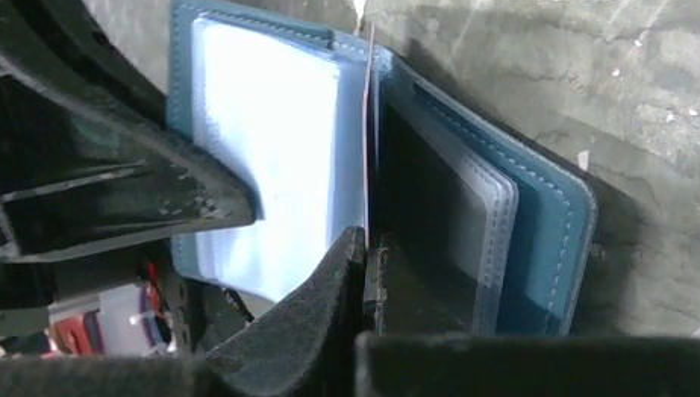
depth of the surface at x=85, y=279 (mm): 413
relative depth the surface at x=15, y=312 wrt the surface at x=300, y=182 (mm): 189
the surface at x=299, y=253 camera range (mm): 201
real distance the surface at x=300, y=182 to the surface at x=299, y=253 (mm): 24
nearer item, the surface at x=623, y=109 vs the surface at x=181, y=68: surface at x=623, y=109
the surface at x=165, y=365 distance from lens (mm): 37
the surface at x=15, y=312 distance from the surface at x=623, y=109 (mm): 362
